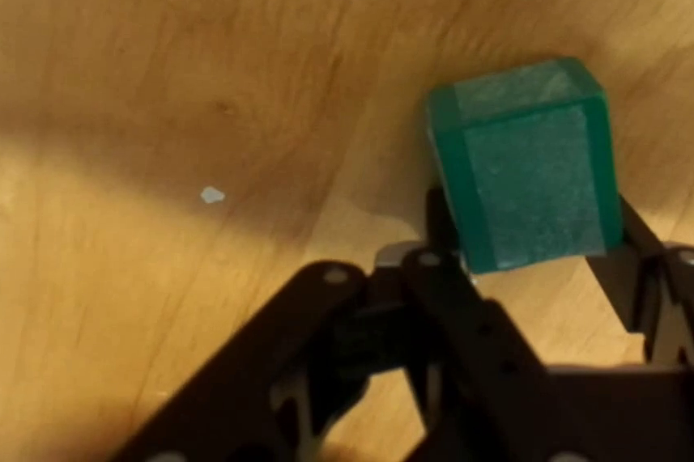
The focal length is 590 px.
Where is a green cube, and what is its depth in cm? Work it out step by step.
Position in the image: (535, 175)
Edges: (509, 70), (540, 262)
Size in the image = √((540 − 509)² + (262 − 70)²) = 194 px
Real size ≈ 4.7 cm
Distance = focal length × real size / size in the image = 590 × 4.7 / 194 = 14.3 cm
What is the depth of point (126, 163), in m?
0.16
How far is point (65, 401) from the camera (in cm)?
19.4
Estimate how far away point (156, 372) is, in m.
0.19
